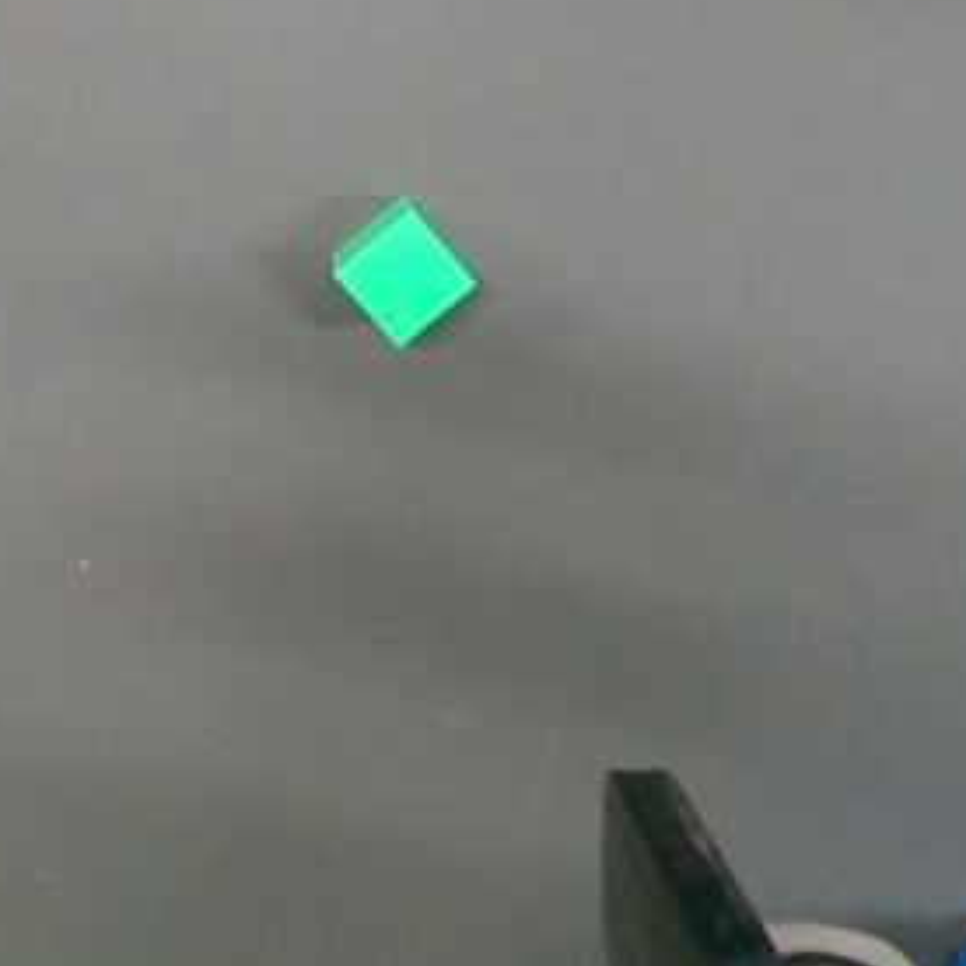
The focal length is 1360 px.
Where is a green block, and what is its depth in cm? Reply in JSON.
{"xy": [400, 267], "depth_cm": 48.3}
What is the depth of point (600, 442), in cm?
51.3
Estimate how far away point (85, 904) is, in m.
0.568
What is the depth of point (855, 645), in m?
0.533
